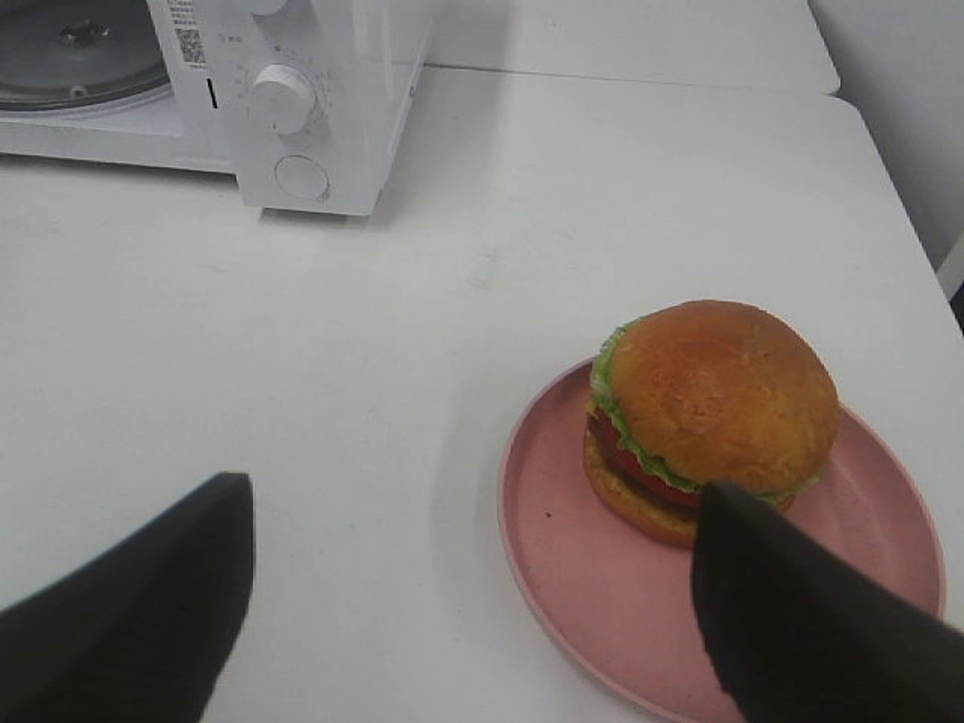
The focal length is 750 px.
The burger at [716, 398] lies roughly 22.4cm from the fingertips.
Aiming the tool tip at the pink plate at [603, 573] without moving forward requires 6.2cm to the right and 16.4cm down.
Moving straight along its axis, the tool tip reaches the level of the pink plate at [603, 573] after 19.5cm.
